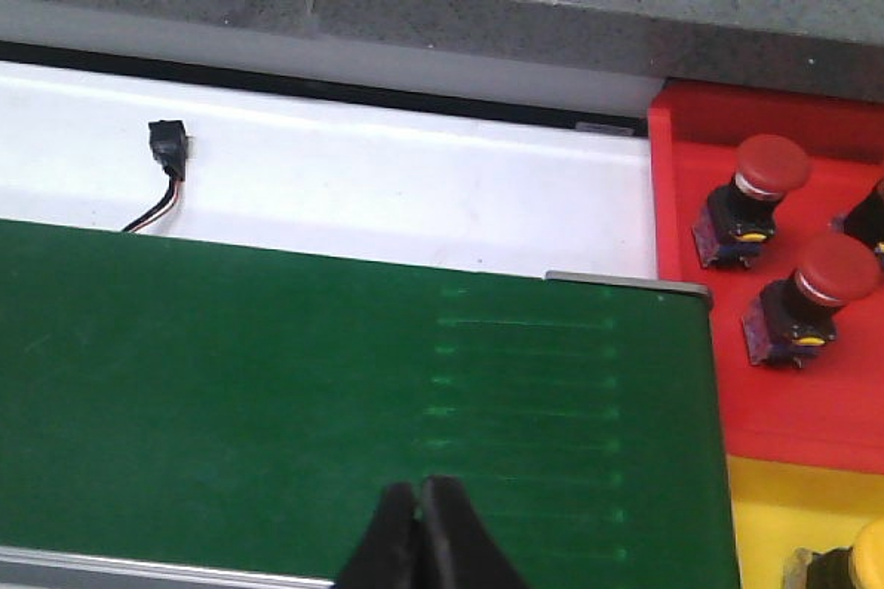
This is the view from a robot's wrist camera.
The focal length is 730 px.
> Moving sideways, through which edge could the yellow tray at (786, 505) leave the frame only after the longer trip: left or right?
Left.
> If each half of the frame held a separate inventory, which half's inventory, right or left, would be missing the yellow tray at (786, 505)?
Left.
